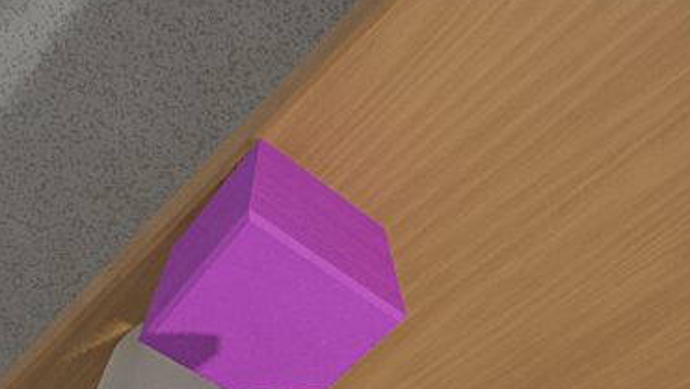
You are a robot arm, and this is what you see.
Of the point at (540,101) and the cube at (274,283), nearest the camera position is the cube at (274,283).
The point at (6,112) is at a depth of 33.8 inches.
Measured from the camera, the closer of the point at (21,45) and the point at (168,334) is the point at (168,334).
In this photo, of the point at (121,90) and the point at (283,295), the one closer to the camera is the point at (283,295).
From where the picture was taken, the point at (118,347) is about 7.0 inches away.
